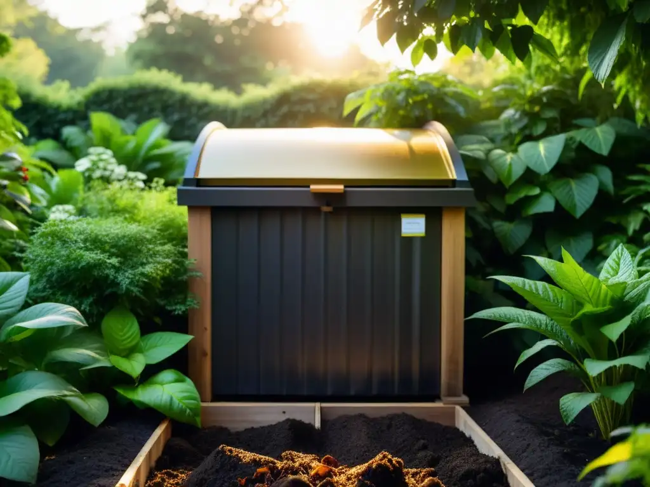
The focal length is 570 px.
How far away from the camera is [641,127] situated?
12.8ft

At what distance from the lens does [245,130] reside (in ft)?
11.6

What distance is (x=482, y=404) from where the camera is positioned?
3178 millimetres

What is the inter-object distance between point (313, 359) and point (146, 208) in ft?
4.61

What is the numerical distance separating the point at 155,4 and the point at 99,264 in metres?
17.2

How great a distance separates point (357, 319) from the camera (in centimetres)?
316

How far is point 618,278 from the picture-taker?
2.37 meters

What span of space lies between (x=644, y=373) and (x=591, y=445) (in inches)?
14.6

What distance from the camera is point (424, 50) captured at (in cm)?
244

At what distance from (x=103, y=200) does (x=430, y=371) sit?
2356mm

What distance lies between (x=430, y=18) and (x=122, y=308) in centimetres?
196

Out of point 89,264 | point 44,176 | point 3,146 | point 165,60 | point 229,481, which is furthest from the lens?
point 165,60

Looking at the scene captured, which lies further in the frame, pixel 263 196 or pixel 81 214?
pixel 81 214

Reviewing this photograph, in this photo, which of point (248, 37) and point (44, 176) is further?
point (248, 37)

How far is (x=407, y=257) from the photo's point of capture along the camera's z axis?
10.3ft

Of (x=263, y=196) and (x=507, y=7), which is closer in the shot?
(x=507, y=7)

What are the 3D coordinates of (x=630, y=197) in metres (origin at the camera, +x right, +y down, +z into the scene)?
(1.89, -0.28, 3.52)

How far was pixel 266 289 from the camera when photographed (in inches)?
124

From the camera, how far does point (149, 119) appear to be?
21.7 feet

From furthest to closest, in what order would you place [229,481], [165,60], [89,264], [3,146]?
1. [165,60]
2. [3,146]
3. [89,264]
4. [229,481]

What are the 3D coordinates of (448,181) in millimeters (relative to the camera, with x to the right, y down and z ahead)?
(672, -337, 3098)

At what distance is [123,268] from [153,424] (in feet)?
2.54

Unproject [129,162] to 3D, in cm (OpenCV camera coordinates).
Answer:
(-194, -81, 563)
